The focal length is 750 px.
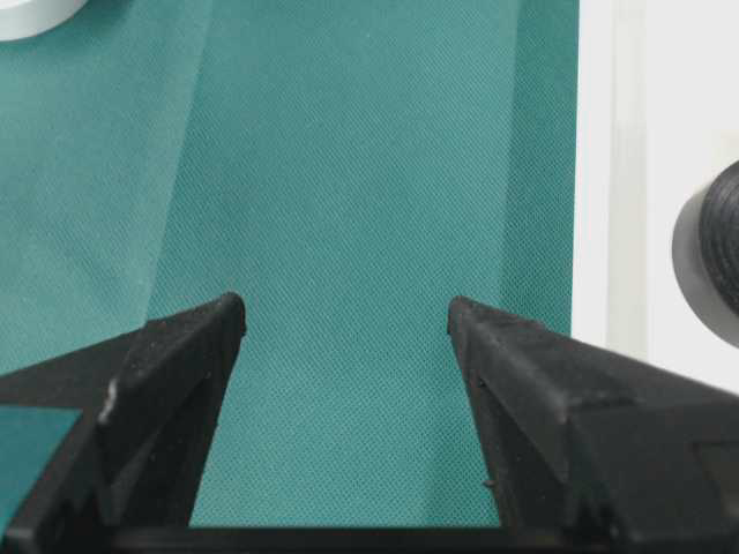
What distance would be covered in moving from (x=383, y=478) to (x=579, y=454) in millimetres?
160

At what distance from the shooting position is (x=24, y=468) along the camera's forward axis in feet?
0.254

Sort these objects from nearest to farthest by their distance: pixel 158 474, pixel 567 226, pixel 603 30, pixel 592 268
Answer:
pixel 158 474
pixel 592 268
pixel 603 30
pixel 567 226

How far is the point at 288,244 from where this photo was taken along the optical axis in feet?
0.855

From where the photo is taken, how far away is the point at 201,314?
0.134 m

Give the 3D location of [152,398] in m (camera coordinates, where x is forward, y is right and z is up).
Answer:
(0.102, -0.029, -0.015)

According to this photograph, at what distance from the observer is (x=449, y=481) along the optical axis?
0.245 metres

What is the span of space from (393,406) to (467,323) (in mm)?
114

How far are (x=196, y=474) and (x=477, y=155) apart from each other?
0.597ft

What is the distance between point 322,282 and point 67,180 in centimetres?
9.5

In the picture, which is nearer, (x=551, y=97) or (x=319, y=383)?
(x=319, y=383)

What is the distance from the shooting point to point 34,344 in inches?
9.63

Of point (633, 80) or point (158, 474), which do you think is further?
point (633, 80)

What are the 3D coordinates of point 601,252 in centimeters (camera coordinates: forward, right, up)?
(22.4, 7.1, 1.1)

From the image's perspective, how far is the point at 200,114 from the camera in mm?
270

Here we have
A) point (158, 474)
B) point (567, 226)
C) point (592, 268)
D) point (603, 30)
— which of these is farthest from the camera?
point (567, 226)

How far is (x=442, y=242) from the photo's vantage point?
265 millimetres

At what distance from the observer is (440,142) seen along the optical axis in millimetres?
275

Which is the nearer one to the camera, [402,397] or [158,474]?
[158,474]

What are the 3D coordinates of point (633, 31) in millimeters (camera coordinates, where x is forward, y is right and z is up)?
(291, 105, 100)

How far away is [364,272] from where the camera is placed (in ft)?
0.854

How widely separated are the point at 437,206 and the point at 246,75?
0.279 feet

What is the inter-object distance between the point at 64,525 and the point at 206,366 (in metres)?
0.052
